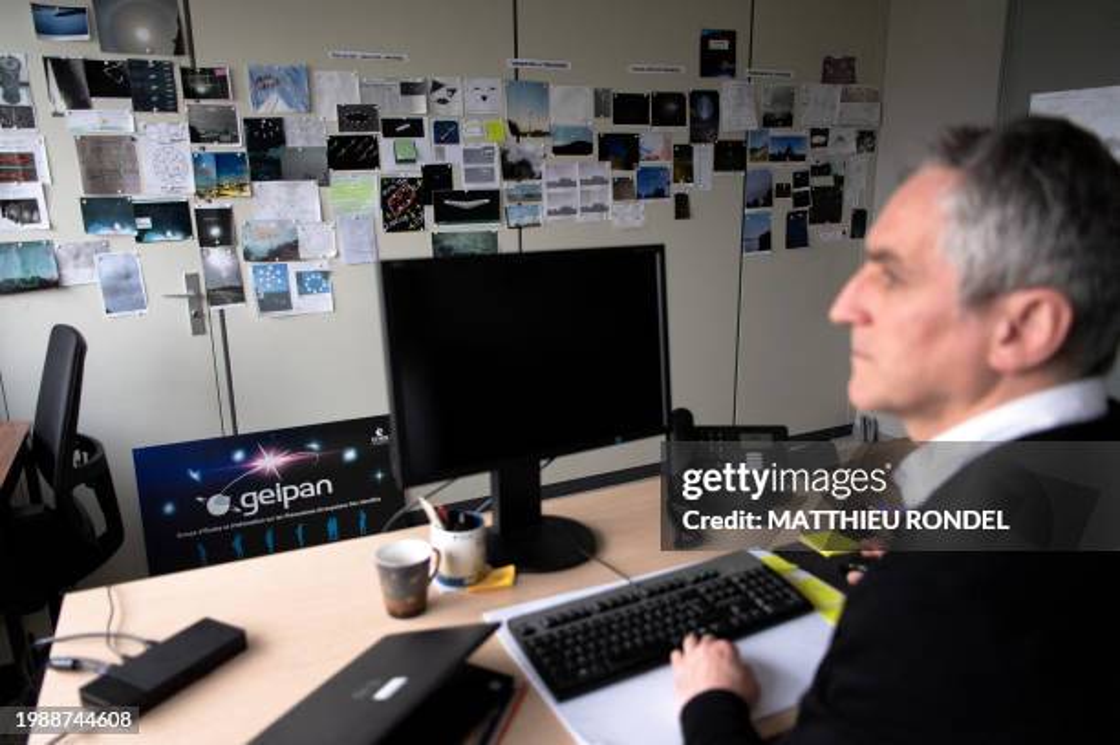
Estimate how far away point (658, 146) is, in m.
3.402
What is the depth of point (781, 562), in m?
1.287
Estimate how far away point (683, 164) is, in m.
3.486
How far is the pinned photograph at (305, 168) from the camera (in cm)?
277.3
